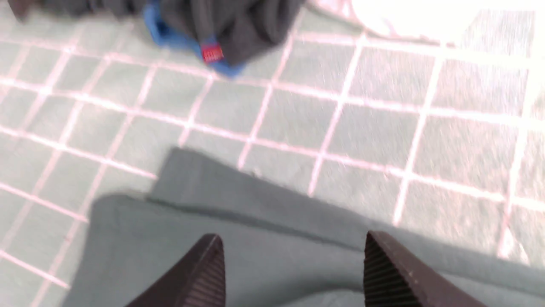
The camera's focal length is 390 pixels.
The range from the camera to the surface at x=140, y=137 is 260 millimetres.
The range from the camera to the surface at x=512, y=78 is 207 millimetres.
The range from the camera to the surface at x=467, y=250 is 175 millimetres.
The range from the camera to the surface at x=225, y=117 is 248 millimetres.
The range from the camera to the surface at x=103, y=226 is 237 millimetres.
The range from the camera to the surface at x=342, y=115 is 225 millimetres.
